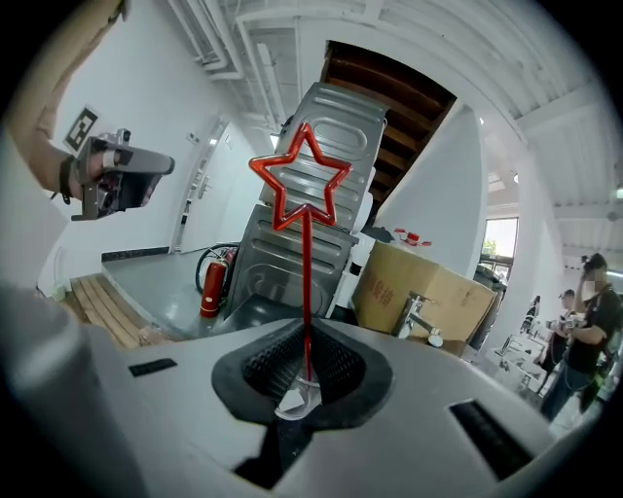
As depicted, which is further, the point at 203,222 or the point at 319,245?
the point at 203,222

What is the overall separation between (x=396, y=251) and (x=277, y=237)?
0.579m

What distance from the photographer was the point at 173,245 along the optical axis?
5.246 ft

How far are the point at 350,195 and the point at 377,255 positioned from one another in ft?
1.322

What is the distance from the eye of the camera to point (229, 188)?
242.1 cm

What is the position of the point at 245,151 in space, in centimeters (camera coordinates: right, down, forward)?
(-126.5, -187.5, 242.6)

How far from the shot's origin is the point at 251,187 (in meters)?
3.293

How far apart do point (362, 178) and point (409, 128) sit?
1351 mm

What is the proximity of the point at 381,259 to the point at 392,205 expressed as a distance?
148.4cm

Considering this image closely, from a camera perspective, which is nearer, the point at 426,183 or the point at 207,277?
the point at 207,277

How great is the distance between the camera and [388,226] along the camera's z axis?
72.77 inches

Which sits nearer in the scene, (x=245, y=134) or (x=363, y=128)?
(x=363, y=128)

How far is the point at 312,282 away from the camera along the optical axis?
0.700m

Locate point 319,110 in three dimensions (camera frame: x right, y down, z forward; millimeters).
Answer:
(48, -744, 624)

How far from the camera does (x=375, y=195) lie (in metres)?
2.008

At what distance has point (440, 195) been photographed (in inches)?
40.39

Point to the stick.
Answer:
(305,281)

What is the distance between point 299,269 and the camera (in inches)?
27.32
